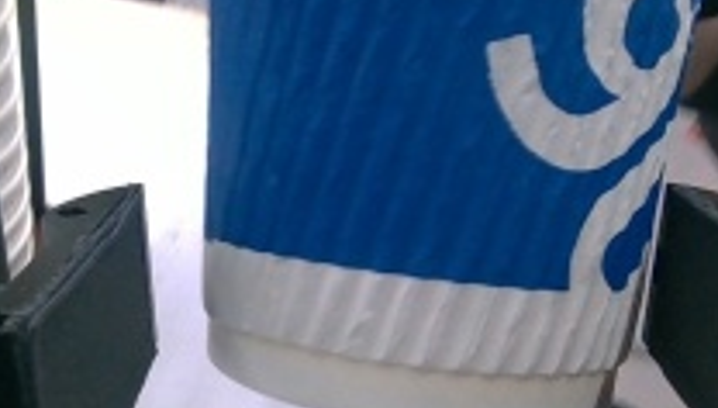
[request] Is the cup seen at (x=433, y=105) out past 10cm from the camera?
[reply] No
[request] Next, the distance between the cup seen at (x=433, y=105) and pixel (x=522, y=361). Use centimetres.
[reply] 3.2cm
[request] Range to pixel (x=270, y=257)? Use centimetres.
[reply] 8.9cm
[request] Depth of pixel (x=177, y=261) from the viewer? Use centimetres.
[reply] 32.6cm
[request] How much is the distance from pixel (x=674, y=229) to pixel (x=267, y=295)? Use centimetres.
[reply] 5.2cm
[request] How far from pixel (x=402, y=53) is pixel (x=177, y=261)? Use centimetres.
[reply] 26.5cm
[request] Compute the depth of pixel (x=536, y=233) in camera coordinates. Use centimetres.
[reply] 8.4cm
